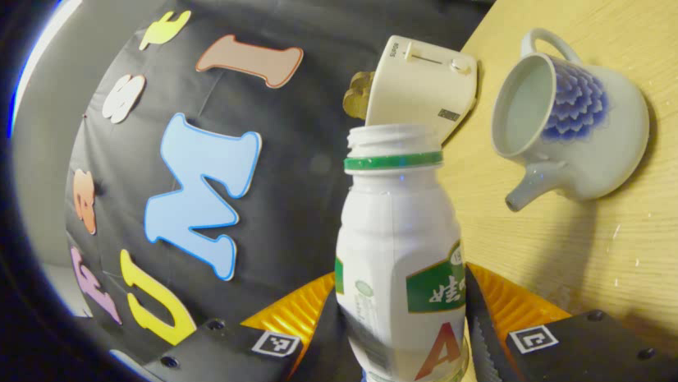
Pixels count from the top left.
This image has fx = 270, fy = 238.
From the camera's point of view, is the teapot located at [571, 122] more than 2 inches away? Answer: Yes
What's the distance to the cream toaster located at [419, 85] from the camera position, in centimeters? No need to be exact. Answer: About 34 centimeters from the camera.
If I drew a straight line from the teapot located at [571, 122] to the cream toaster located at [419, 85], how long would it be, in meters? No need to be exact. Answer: roughly 0.31 meters
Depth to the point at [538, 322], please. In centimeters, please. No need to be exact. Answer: The point at [538, 322] sits about 6 centimeters away.
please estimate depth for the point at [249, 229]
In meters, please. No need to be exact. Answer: Around 0.55 meters.
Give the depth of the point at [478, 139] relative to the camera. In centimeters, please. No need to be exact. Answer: Around 35 centimeters.
